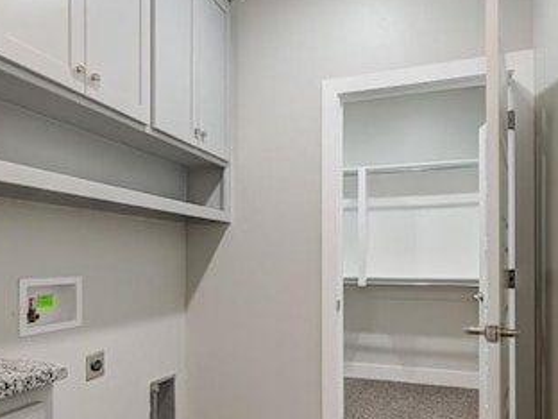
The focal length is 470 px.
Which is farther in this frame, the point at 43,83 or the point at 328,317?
the point at 328,317

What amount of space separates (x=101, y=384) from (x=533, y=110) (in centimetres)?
232

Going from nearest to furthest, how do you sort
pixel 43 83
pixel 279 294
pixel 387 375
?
1. pixel 43 83
2. pixel 279 294
3. pixel 387 375

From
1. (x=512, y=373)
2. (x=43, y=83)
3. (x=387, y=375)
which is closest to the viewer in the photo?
(x=43, y=83)

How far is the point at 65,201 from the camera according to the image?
5.88 feet

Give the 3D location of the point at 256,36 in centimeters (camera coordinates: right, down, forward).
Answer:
(-14, -96, 277)

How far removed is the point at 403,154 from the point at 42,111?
3329 millimetres

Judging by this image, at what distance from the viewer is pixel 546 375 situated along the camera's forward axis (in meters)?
1.96

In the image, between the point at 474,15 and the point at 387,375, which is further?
the point at 387,375

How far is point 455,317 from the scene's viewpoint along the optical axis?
421cm

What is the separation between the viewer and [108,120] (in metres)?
1.81

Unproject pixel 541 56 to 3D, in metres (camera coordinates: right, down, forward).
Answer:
(1.14, -0.65, 2.16)

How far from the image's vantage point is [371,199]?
178 inches

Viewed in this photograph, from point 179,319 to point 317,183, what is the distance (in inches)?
43.6

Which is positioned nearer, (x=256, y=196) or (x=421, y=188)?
(x=256, y=196)

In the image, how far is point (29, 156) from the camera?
5.57 feet

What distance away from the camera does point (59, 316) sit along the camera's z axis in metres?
1.81

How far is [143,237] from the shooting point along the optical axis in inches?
92.4

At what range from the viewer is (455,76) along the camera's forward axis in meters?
2.37

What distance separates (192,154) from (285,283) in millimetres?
848

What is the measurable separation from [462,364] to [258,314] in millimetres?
2471

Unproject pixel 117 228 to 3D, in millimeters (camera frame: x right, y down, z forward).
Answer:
(-765, 99, 2162)

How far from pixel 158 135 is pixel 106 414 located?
1267 mm
